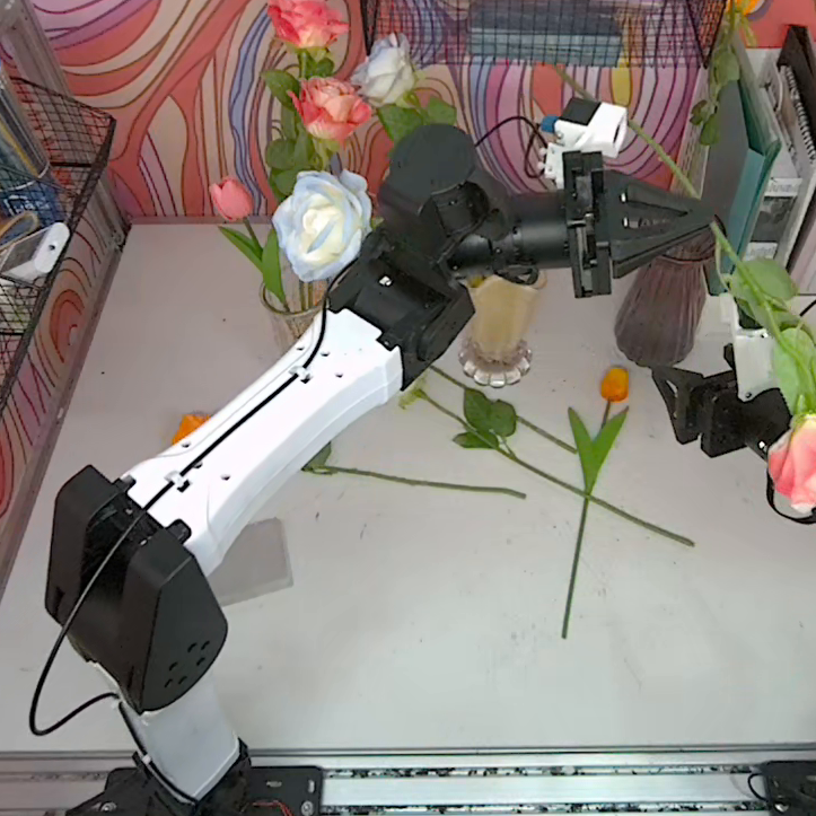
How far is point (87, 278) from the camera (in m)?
1.20
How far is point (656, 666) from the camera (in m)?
0.84
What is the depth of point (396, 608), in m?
0.88
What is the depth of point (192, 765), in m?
0.61
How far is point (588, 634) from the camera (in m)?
0.85
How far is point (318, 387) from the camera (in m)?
0.51
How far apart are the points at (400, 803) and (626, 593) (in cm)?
30.0
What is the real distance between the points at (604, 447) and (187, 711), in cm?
56.0
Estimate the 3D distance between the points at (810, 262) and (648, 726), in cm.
54.8
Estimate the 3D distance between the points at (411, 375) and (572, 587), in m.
0.43
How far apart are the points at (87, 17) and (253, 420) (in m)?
0.74
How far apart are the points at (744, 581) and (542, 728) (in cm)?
26.6
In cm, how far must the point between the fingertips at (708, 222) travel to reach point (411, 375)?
23.5
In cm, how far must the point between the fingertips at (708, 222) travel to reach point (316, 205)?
28.6
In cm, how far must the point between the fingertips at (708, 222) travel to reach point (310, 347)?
28.8
